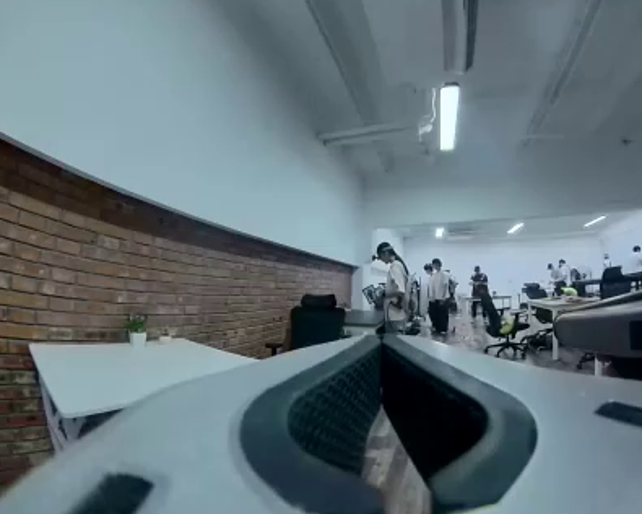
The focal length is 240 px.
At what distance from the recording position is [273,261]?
226.8 cm

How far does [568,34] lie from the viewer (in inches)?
40.43

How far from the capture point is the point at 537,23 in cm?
108.8

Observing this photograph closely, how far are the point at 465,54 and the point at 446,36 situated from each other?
0.798 ft

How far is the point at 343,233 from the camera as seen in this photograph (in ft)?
11.388

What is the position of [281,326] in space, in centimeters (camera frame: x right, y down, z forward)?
(-37.2, 64.9, 235.8)

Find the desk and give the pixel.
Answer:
(125,371)

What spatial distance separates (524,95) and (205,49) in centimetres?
360.5

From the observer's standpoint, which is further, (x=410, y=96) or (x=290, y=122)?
(x=410, y=96)

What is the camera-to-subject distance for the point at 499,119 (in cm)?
262.1

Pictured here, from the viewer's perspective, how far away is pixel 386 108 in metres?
2.751

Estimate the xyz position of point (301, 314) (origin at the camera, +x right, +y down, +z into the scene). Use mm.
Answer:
(-194, 557, 2425)

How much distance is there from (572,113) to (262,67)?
4.338 metres

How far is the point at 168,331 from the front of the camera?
1.340m

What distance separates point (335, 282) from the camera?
356.4 centimetres

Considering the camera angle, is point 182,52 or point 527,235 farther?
point 527,235

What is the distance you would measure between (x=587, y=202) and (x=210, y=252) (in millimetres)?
5241

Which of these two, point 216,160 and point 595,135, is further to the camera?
point 595,135
